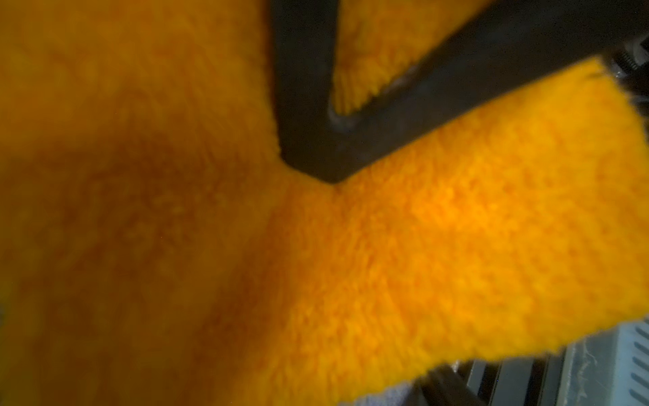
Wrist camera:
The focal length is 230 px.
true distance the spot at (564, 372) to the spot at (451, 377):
7.0 inches
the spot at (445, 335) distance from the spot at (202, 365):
1.9 inches
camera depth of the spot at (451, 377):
2.6 inches
